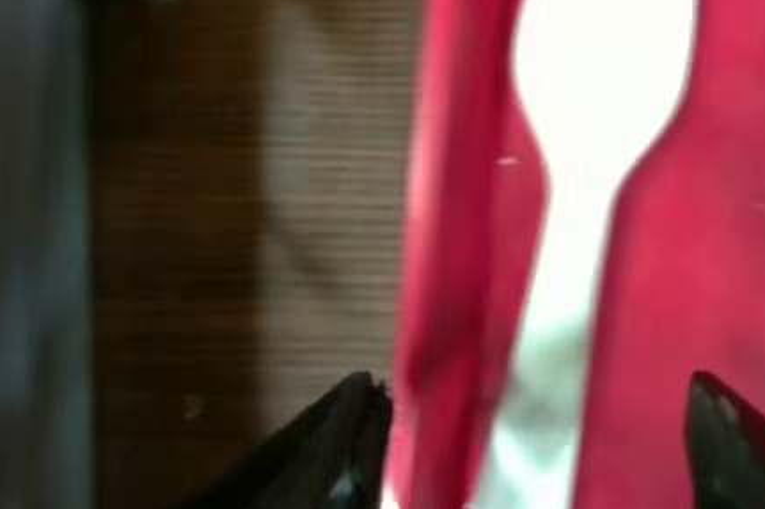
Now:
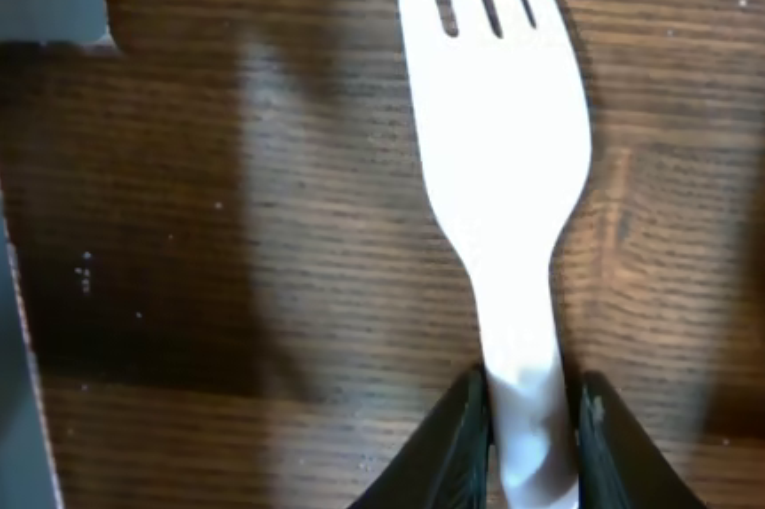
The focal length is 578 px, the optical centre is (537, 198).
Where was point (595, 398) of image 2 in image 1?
on the gripper
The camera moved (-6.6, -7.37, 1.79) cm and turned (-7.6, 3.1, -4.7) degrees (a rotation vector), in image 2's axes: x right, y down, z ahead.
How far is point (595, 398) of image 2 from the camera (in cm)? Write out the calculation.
Same point in image 1: it moves with the camera, so can't triangulate
Estimated depth ~ 8.1 cm
